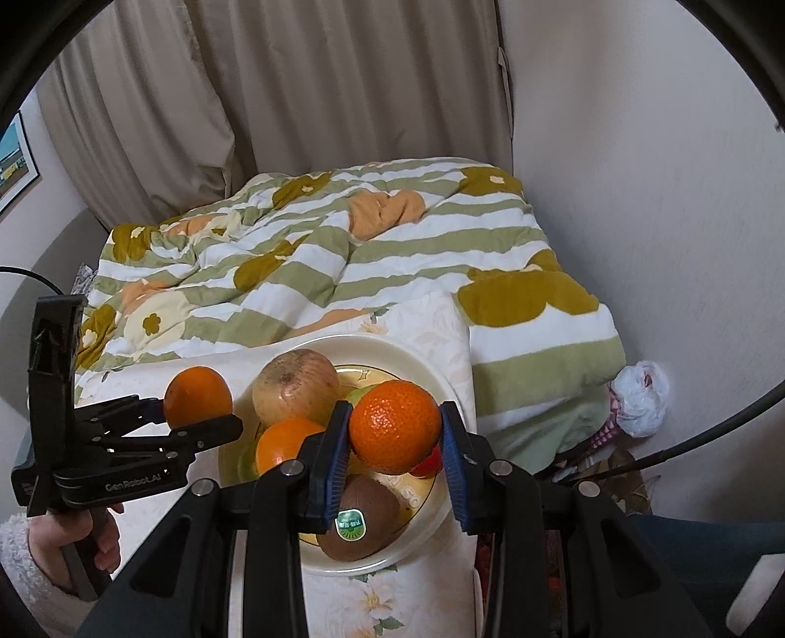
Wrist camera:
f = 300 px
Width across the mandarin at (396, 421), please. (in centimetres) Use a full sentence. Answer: The real width of the mandarin at (396, 421) is roughly 3.3 centimetres.
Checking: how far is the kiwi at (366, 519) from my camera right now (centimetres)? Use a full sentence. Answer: The distance from the camera to the kiwi at (366, 519) is 15.8 centimetres.
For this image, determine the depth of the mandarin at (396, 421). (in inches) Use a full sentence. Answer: In camera coordinates, the mandarin at (396, 421) has a depth of 3.8 inches.
